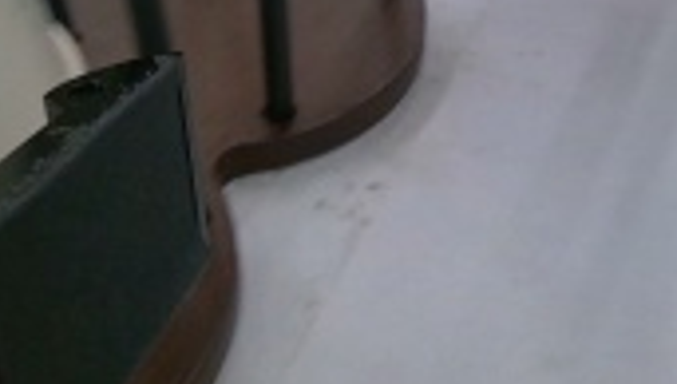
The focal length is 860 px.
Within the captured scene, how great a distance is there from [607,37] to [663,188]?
2.52 inches

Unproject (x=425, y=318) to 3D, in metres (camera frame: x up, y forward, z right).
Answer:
(-0.027, 0.192, 0.020)

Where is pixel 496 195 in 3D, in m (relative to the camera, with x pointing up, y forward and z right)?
(-0.001, 0.215, 0.040)

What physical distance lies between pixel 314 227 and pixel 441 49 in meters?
0.08

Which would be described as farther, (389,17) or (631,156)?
(389,17)

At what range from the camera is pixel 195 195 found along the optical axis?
0.10 metres

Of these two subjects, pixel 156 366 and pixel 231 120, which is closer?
pixel 156 366

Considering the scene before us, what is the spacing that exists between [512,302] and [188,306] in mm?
69

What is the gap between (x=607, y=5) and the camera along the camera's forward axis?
268mm

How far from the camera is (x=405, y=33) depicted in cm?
24.2

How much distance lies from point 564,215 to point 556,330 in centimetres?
3.4

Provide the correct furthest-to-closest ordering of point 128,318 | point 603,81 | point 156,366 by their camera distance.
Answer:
point 603,81 → point 156,366 → point 128,318

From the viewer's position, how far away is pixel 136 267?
3.50 inches

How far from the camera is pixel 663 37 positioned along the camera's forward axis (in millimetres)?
257

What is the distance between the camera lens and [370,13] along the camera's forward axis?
0.25 meters

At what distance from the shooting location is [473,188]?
0.713 feet

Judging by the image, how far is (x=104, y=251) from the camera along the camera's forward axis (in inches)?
3.28

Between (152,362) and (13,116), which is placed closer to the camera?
(13,116)

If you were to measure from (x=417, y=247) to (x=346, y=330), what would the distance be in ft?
0.09

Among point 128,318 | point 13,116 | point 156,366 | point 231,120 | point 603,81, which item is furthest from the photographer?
point 603,81

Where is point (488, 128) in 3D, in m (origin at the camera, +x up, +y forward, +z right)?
(0.017, 0.232, 0.041)

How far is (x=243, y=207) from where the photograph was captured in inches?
8.49

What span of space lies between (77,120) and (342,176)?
0.14 m
